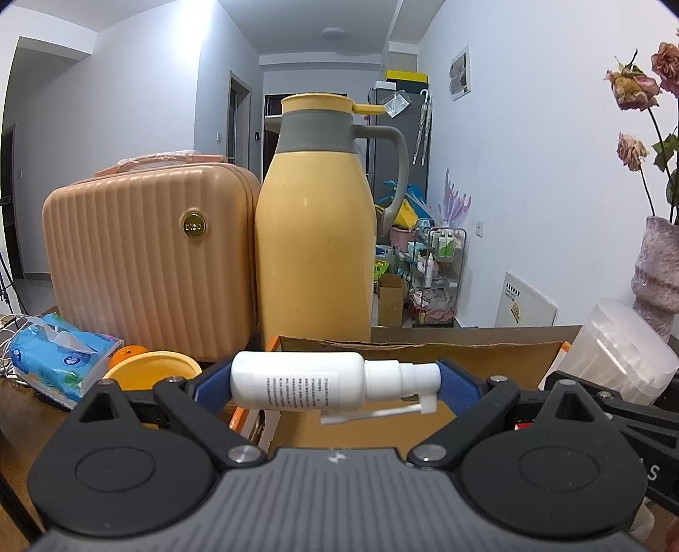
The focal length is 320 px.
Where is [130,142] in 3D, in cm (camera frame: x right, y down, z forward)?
(-179.2, -122.0, 210.9)

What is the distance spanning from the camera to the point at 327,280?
1.060ft

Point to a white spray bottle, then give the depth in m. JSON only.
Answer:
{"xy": [306, 382], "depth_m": 0.126}

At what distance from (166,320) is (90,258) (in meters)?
0.127

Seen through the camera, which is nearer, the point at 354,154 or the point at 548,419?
the point at 548,419

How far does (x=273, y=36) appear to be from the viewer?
2912 mm

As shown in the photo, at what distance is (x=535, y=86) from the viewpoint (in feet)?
3.070

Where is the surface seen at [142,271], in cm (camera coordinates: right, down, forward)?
(-21.7, -1.3, 30.4)

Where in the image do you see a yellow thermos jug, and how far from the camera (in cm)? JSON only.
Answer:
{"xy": [316, 238], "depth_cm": 30.7}

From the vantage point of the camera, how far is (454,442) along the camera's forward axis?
0.063 metres

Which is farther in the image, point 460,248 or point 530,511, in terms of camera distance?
point 460,248

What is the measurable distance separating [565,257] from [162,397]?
3.910 feet

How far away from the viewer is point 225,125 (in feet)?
9.173

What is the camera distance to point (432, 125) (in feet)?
8.166

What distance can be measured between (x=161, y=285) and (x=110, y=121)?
2.922 metres

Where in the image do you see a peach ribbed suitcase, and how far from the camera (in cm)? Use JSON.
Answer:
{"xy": [149, 255], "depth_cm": 29.9}

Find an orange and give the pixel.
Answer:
[127,353]

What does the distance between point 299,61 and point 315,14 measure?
3.970ft

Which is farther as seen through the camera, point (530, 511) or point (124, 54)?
point (124, 54)

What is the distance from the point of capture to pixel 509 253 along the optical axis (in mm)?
1322

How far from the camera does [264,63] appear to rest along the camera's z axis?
3542 millimetres
